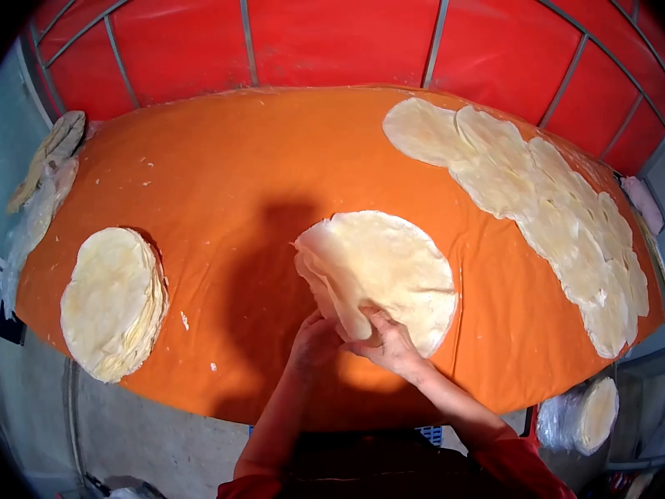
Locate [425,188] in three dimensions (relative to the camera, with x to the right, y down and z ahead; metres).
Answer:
(0.259, -0.170, 0.666)

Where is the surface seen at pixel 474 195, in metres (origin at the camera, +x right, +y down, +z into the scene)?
(0.425, -0.163, 0.670)

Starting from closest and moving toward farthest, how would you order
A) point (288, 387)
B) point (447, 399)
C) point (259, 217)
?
point (447, 399) → point (288, 387) → point (259, 217)

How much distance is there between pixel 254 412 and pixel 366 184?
60.1cm

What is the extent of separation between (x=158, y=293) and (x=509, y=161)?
3.994 feet

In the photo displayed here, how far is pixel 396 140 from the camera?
2.497ft

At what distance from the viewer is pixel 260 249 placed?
1.872ft

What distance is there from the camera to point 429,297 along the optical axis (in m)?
0.521

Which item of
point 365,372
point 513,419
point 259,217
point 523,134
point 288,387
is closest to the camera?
point 288,387

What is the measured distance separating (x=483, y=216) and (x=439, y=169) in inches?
7.64

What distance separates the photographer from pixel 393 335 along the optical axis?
35.1 cm

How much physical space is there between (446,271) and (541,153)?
0.960 m

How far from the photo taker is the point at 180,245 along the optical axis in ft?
1.853

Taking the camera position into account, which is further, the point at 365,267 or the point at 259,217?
the point at 259,217

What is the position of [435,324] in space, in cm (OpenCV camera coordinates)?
(21.6, 15.9, 49.2)

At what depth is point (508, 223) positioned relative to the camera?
630 mm

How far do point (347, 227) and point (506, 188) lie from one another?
1.911 ft

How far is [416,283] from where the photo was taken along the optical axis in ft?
1.772

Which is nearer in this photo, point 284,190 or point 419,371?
point 419,371

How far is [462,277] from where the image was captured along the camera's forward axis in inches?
21.62

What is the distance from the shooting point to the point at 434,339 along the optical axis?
47.7 cm

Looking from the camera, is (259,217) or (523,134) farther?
(523,134)

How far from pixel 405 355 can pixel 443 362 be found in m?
0.178
